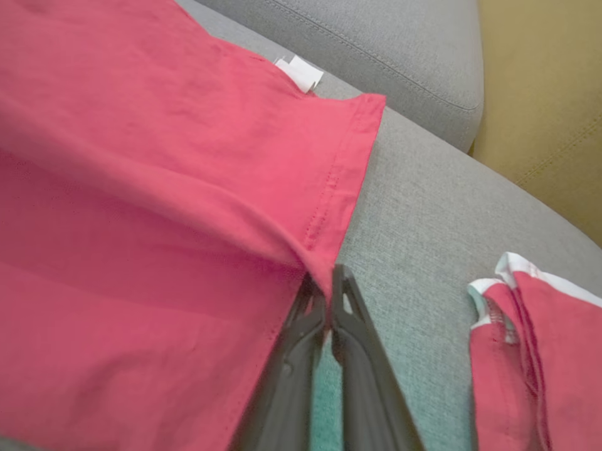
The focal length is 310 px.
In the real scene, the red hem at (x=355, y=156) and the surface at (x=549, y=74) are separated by 415 mm, point to point.
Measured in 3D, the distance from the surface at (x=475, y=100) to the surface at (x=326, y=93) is 312 mm.
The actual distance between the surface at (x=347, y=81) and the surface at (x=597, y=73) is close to 280 mm.
